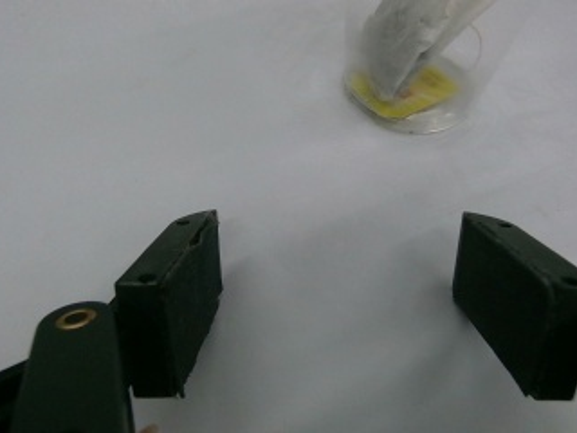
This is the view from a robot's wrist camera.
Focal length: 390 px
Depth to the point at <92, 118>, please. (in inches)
5.6 in or so.
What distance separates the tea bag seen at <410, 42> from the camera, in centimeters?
Somewhere near 11.3 cm.
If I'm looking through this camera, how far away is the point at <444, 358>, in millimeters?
Depth: 97 mm.
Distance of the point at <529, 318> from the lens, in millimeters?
That's 64 mm.
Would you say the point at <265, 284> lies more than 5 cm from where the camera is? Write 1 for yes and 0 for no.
1
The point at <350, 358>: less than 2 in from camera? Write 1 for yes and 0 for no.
0
